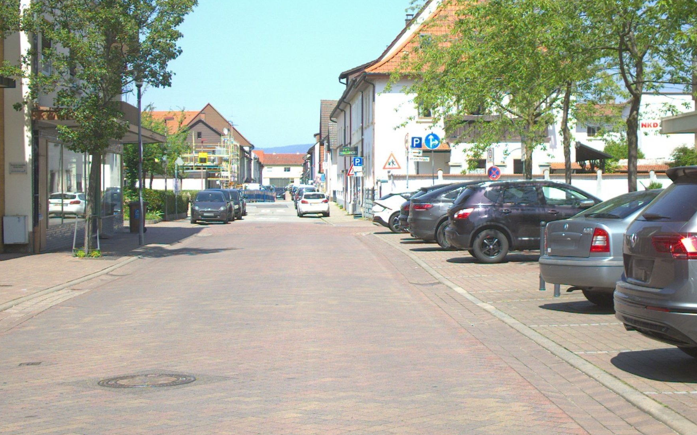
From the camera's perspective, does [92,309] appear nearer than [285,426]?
No

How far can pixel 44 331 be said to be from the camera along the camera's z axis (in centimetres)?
1532

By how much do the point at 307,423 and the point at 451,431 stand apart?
95 cm

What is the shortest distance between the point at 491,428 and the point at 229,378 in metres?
3.21

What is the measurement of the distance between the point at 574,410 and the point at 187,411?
2.68 m

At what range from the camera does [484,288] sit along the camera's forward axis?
21.4 meters

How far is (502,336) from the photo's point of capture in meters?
14.4

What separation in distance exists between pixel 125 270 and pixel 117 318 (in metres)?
10.5

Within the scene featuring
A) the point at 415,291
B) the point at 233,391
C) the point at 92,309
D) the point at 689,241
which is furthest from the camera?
the point at 415,291

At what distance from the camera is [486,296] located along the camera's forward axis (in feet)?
64.9

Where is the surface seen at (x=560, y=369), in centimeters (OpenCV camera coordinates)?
(180, 129, 1161)

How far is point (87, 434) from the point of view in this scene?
871cm

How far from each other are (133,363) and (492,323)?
5243 millimetres

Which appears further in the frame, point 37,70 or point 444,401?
point 37,70

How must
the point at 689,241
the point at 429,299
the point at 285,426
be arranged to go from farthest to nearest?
the point at 429,299, the point at 689,241, the point at 285,426

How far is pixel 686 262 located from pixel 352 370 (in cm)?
320

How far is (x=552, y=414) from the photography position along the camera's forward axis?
912 centimetres

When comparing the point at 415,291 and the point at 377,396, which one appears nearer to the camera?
the point at 377,396

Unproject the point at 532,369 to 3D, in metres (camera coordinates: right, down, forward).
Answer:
(1.57, 1.30, 11.73)

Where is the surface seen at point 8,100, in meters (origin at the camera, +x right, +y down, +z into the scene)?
(-7.53, -2.57, 30.15)

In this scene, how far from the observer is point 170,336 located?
14282 millimetres

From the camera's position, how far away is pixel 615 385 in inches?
403

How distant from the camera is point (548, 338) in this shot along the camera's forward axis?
1378 cm
